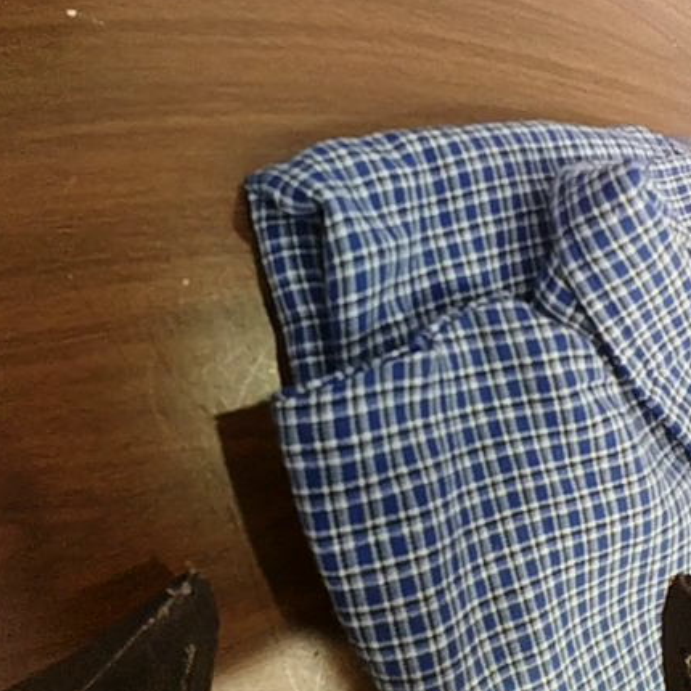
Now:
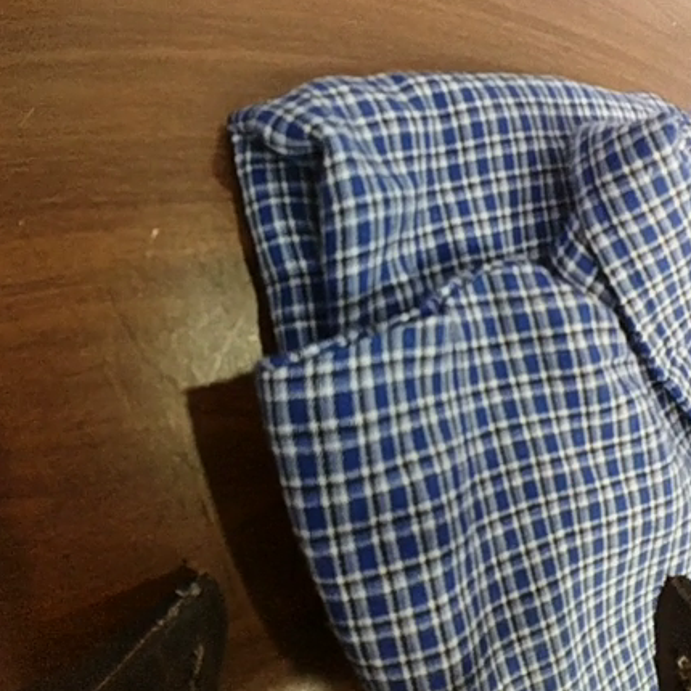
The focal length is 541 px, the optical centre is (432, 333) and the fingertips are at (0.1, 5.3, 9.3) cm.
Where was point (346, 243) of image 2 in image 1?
[346, 290]
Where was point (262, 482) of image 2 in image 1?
[283, 493]
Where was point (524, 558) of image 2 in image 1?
[508, 559]
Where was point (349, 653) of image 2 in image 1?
[350, 636]
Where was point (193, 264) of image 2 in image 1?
[219, 308]
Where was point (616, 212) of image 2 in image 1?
[589, 250]
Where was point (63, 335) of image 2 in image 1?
[111, 371]
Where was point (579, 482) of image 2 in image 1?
[559, 493]
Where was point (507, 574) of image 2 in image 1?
[492, 573]
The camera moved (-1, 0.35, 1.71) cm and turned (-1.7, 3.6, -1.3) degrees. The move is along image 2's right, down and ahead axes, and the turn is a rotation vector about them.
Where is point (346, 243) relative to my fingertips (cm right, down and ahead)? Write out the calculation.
In image 1: (346, 290)
Lens distortion: small
With the camera's turn undone = (346, 290) rotated by (1.7, -3.6, 1.3) degrees = (312, 271)
Parallax in x = 312 − 346 = -34 px
Pixels from centre = 312 − 432 = -120 px
Depth = (focal length × move right − pixels from centre × move ahead) / parallax = (541 × (-1) − (-120) × 1.71) / (-34) = (-541 − (-205.2)) / (-34) = -335.8 / (-34) = 9.9 cm
Right of the camera = (x − centre x) × depth / focal length = (346 − 432) × 9.9 / 541 = -1.6 cm
Down from the camera = (y − centre y) × depth / focal length = (243 − 333) × 9.9 / 541 = -1.6 cm
From the fingertips = (right, down, depth) − fingertips = (-1.6, -1.6, 9.9) − (0.1, 5.3, 9.3) = (-1.7, -6.9, 0.6) cm
Between the fingers? no
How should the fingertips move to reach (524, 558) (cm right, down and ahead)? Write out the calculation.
In image 1: (508, 559)
Lens distortion: large, but it has little effect on this depth
With the camera's turn undone = (508, 559) rotated by (1.7, -3.6, 1.3) degrees = (468, 540)
Parallax in x = 468 − 524 = -56 px
Pixels from centre = 468 − 432 = 36 px
Depth = (focal length × move right − pixels from centre × move ahead) / parallax = (541 × (-1) − 36 × 1.71) / (-56) = (-541 − 61.56) / (-56) = -602.56 / (-56) = 10.8 cm
Right of the camera ≈ 2.0 cm
Down from the camera ≈ 4.8 cm
From the fingertips = (right, down, depth) − fingertips = (2.0, 4.8, 10.8) − (0.1, 5.3, 9.3) = (1.9, -0.5, 1.5) cm
Between the fingers? no
